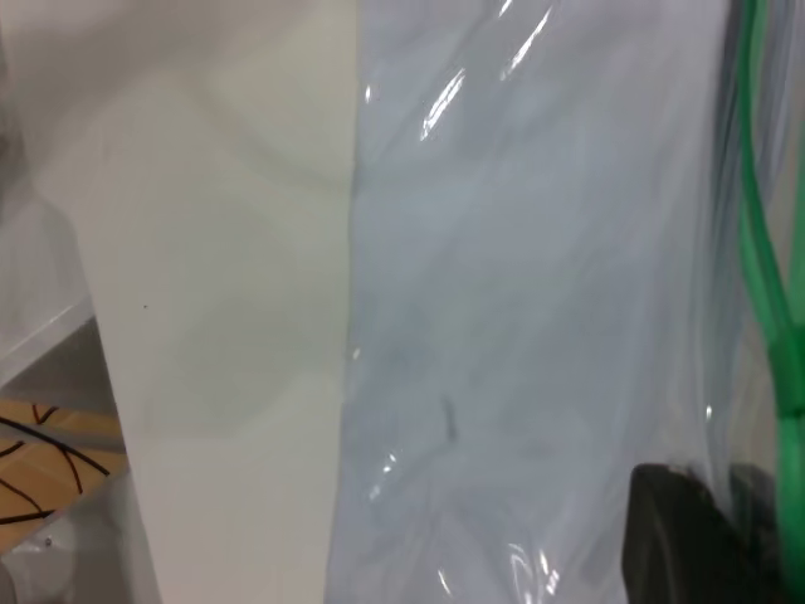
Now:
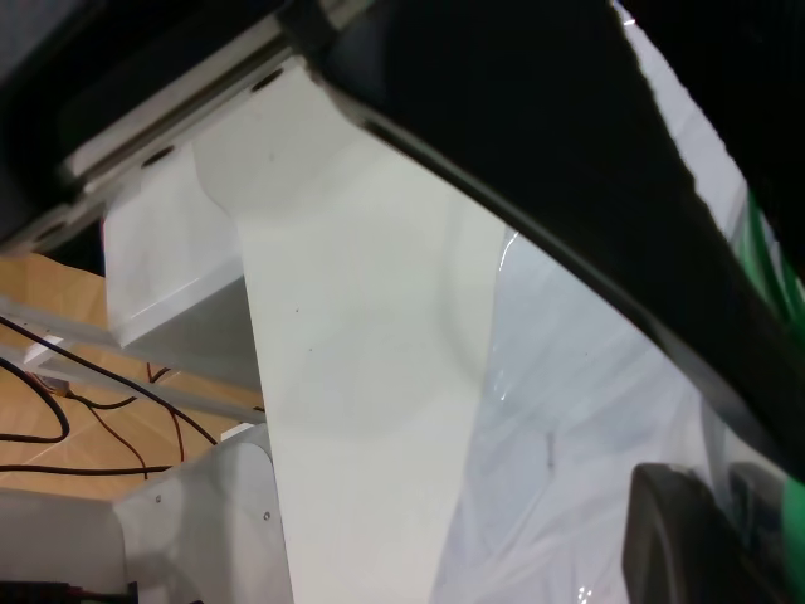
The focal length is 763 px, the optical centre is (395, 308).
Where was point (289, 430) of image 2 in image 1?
[149, 436]
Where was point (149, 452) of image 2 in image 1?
[49, 500]
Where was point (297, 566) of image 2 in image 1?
[167, 578]
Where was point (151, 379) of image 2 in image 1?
[38, 420]
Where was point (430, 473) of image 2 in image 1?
[296, 458]
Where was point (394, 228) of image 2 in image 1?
[240, 210]
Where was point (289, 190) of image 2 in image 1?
[130, 185]
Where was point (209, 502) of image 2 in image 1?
[102, 538]
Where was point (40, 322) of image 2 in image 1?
out of view
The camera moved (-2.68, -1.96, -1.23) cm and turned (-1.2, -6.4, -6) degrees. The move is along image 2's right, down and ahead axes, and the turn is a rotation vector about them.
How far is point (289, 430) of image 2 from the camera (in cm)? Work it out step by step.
Match in image 1: (149, 436)
Lens distortion: small
Without the rotation = (149, 436) rotated by (1.2, 6.4, 6) degrees = (230, 395)
Shift in x = 230 − 289 = -59 px
Pixels from centre = 230 − 395 = -165 px
Depth = (focal length × move right − pixels from centre × move ahead) / shift = (763 × (-2.68) − (-165) × (-1.23)) / (-59) = (-2044.84 − 202.95) / (-59) = -2247.79 / (-59) = 38.1 cm
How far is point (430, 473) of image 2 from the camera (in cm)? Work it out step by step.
Match in image 1: (296, 458)
Lens distortion: small
Without the rotation = (296, 458) rotated by (1.2, 6.4, 6) degrees = (368, 434)
Shift in x = 368 − 430 = -62 px
Pixels from centre = 368 − 395 = -27 px
Depth = (focal length × move right − pixels from centre × move ahead) / shift = (763 × (-2.68) − (-27) × (-1.23)) / (-62) = (-2044.84 − 33.21) / (-62) = -2078.05 / (-62) = 33.5 cm
